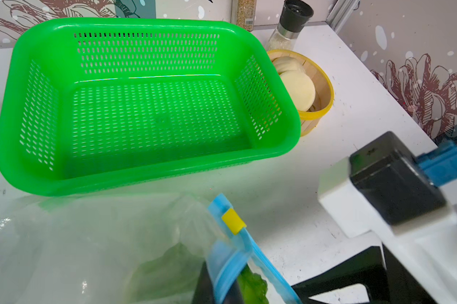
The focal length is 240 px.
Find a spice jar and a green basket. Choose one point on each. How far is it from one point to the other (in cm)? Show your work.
Spice jar: at (297, 11), depth ≈ 47.8 cm
Green basket: at (133, 99), depth ≈ 43.5 cm
Gap in the image plane ≈ 35.0 cm
Depth gap = 47.8 − 43.5 = 4.3 cm
Total distance = √(gap in the image plane² + depth gap²) = √(35.0² + 4.3²) = 35.3 cm
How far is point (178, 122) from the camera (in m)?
0.428
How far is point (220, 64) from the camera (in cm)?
49.5
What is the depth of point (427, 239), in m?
0.114
